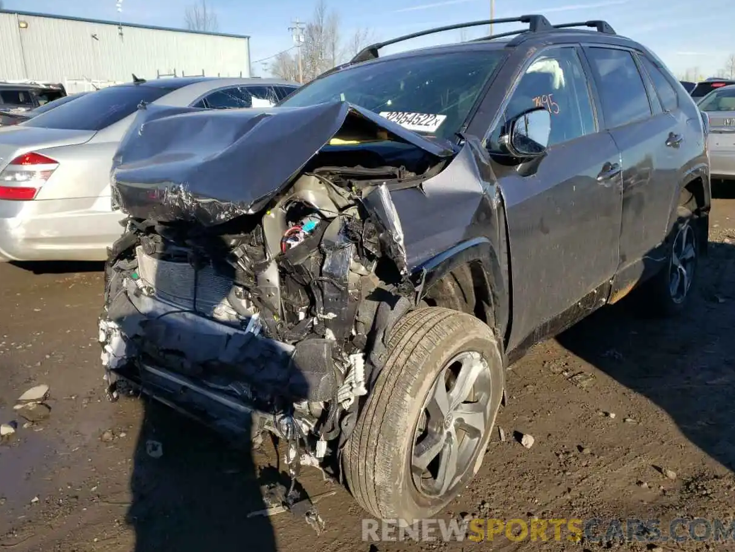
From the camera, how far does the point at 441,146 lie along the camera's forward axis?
8.33 ft

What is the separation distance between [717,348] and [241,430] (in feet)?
11.3

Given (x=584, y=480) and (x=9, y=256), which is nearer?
(x=584, y=480)

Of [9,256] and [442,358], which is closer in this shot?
[442,358]

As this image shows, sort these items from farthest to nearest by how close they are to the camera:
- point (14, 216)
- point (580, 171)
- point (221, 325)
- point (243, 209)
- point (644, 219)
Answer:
point (14, 216) → point (644, 219) → point (580, 171) → point (221, 325) → point (243, 209)

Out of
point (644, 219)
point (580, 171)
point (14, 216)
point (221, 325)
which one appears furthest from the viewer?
point (14, 216)

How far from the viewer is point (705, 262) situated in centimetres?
611

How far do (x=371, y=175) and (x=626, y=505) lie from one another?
1813mm

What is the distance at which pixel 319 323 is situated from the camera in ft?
7.27

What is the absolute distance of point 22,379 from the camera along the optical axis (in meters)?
3.81

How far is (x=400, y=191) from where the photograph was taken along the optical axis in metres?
2.28

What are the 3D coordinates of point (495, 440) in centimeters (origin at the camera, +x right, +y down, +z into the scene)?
(67, 86, 312)

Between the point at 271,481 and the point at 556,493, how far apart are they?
4.29 ft

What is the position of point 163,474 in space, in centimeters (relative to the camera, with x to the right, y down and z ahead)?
(-98, 95, 288)

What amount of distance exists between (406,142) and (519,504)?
5.40ft

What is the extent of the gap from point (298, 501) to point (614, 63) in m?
3.18

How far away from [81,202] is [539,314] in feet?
12.0

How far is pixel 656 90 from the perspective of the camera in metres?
4.08

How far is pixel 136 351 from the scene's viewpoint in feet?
9.24

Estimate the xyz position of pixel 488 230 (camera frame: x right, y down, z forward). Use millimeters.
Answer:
(522, -196, 2581)

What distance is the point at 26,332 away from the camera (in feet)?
14.8

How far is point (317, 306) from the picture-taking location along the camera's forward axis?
2211mm
